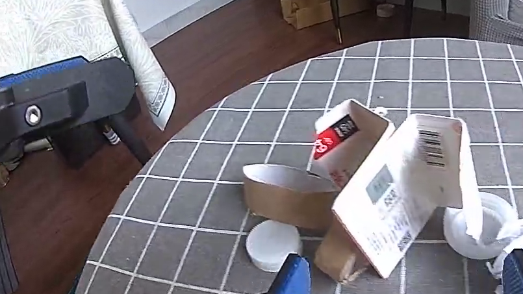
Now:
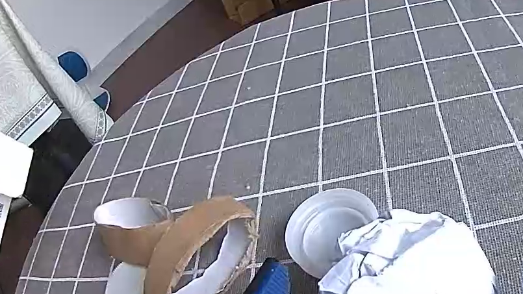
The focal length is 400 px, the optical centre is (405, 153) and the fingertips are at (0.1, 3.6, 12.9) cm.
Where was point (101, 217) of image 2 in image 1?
[253, 176]
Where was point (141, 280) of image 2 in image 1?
[296, 239]
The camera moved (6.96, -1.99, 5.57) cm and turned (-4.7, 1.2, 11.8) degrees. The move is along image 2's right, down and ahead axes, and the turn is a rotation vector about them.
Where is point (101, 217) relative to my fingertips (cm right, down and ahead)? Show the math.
Match in image 1: (253, 176)
Lens distortion: too large to triangulate
Depth ≈ 16.5 cm
Right of the camera ≈ -16.1 cm
Down from the camera ≈ 3.4 cm
Offset = (right, down, depth) - fingertips = (-16.1, 3.4, 16.5) - (0.1, 3.6, 12.9) = (-16.2, -0.2, 3.6) cm
Would closing now pinch that exact spot? no
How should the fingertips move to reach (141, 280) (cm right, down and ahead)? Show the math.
Match in image 1: (296, 239)
Lens distortion: too large to triangulate
Depth ≈ 15.4 cm
Right of the camera ≈ -12.6 cm
Down from the camera ≈ 6.1 cm
Offset = (right, down, depth) - fingertips = (-12.6, 6.1, 15.4) - (0.1, 3.6, 12.9) = (-12.7, 2.5, 2.5) cm
Would closing now pinch that exact spot? no
